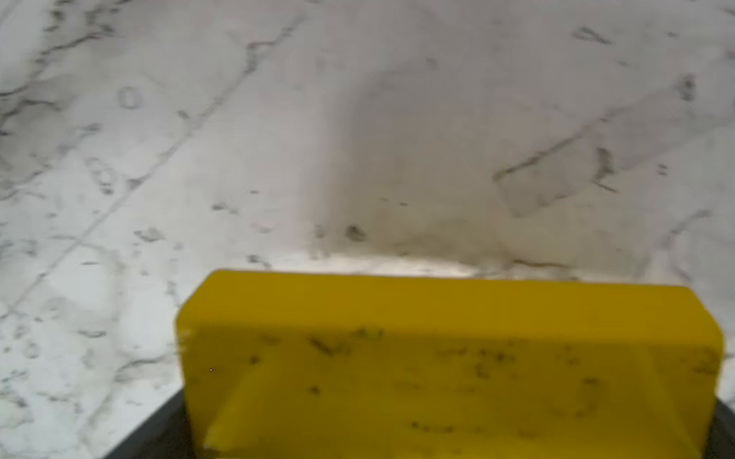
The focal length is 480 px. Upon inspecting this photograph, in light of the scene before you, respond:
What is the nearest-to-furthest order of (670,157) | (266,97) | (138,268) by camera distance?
(670,157)
(266,97)
(138,268)

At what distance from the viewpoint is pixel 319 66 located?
0.113m

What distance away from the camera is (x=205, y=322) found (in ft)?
0.282

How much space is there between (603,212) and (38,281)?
0.158 metres

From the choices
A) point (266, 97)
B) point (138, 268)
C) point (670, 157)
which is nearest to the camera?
point (670, 157)

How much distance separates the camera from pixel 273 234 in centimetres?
13.3

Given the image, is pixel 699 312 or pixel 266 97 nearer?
pixel 699 312

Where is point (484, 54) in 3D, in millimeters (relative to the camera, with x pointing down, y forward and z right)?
(-37, 101, 26)

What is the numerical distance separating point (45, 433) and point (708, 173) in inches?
8.10

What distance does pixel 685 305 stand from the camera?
0.076 m

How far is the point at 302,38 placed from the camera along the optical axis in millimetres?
112

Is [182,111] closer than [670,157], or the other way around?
[670,157]

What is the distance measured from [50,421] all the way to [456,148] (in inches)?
6.02

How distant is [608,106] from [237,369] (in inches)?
3.46

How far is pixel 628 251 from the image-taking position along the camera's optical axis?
0.108 m

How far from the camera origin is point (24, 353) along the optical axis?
171mm

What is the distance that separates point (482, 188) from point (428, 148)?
1.6 centimetres

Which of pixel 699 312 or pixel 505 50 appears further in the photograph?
pixel 505 50

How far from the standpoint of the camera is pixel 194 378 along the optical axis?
0.091m

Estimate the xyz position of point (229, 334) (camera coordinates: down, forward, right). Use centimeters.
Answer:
(1.5, 8.5, -2.1)

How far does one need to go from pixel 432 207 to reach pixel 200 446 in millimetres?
64

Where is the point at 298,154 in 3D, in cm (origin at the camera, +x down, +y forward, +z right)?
(-1.8, 12.3, -1.7)

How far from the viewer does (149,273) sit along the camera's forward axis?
0.148m
